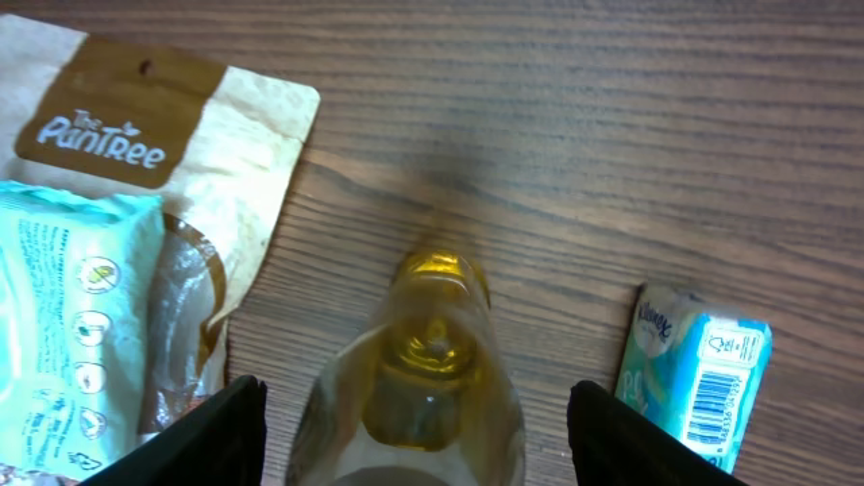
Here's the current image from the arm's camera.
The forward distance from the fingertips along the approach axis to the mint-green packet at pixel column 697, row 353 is 1.8 in.
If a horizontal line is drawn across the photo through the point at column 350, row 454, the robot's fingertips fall above it.
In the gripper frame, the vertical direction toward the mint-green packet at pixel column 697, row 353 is down.
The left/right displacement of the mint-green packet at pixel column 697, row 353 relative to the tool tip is 3.6 in right.
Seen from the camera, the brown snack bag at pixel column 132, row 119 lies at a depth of 7.3 in.
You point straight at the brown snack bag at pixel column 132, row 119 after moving 5.0 in left and 1.6 in up.
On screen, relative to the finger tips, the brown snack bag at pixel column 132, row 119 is higher.
